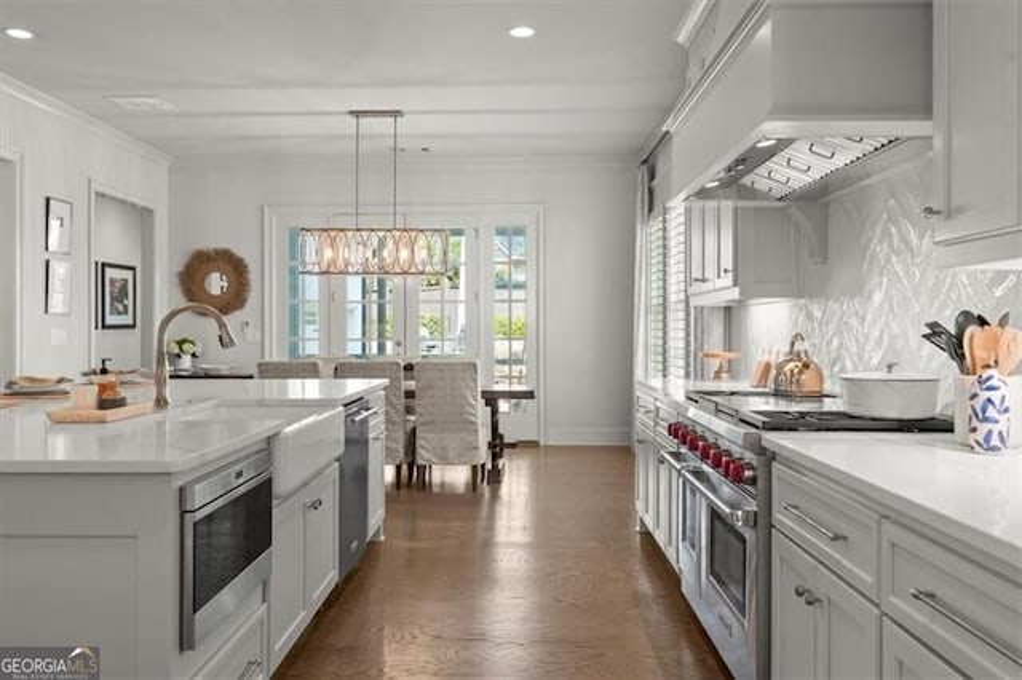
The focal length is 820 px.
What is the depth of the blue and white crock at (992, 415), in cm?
195.3
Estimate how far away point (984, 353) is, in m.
2.098
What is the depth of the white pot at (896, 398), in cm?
239.3
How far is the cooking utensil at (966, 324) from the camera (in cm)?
222.1
